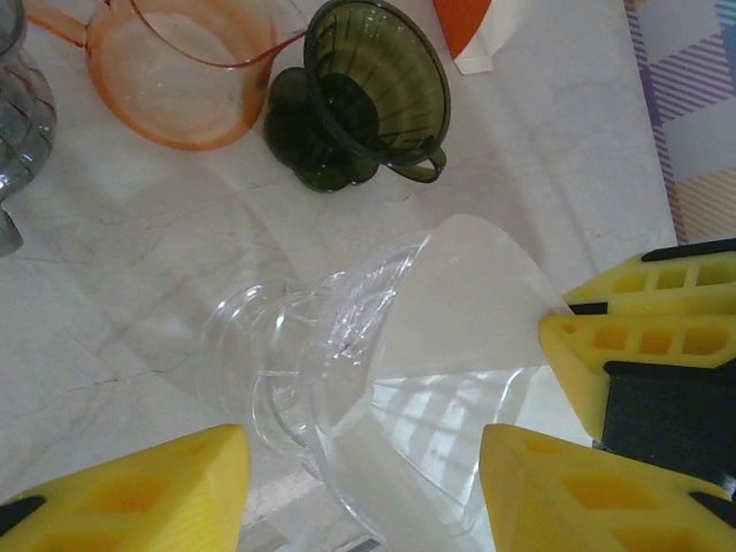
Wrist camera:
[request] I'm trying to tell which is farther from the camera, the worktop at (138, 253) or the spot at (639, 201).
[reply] spot at (639, 201)
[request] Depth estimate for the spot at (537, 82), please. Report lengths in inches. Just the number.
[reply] 19.1
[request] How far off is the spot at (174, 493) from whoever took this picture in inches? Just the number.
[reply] 2.5
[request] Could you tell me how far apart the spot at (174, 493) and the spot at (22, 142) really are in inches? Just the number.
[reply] 8.8
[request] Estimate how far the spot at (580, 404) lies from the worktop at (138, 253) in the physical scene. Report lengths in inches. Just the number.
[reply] 9.5
